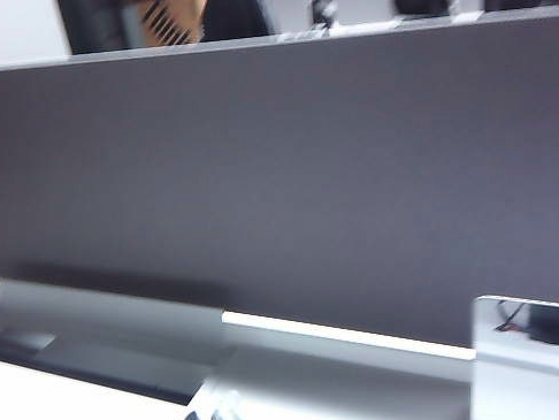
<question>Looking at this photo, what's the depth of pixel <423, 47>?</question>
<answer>The depth is 44.6 cm.</answer>
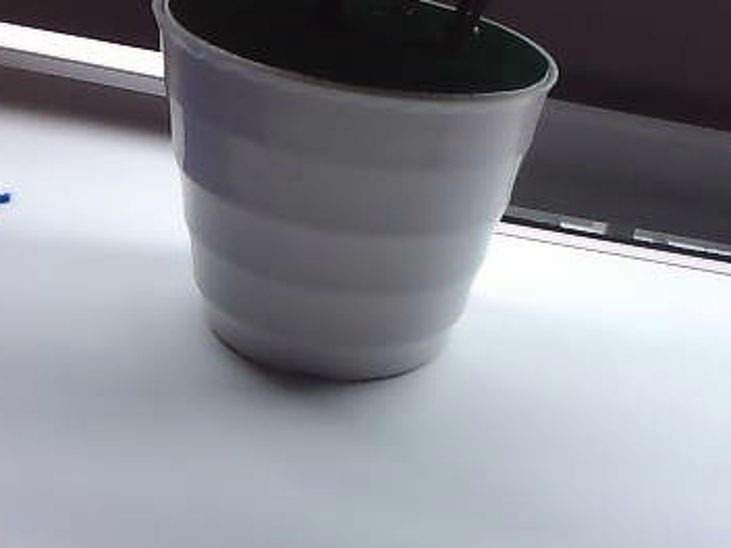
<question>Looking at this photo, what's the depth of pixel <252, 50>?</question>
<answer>The depth is 40.0 cm.</answer>
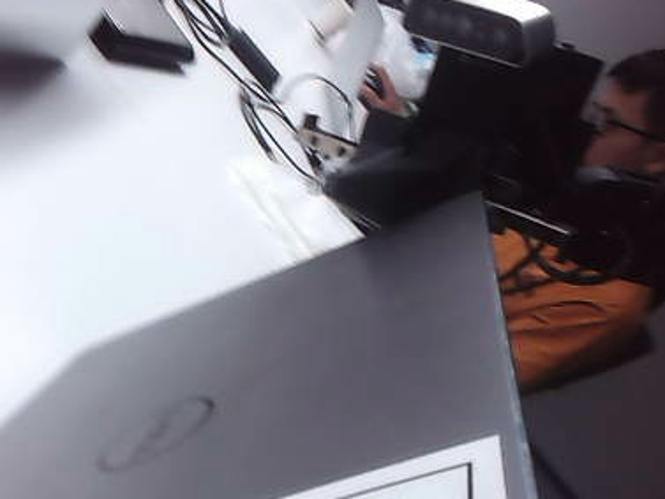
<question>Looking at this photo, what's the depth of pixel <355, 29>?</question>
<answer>The depth is 127.1 cm.</answer>
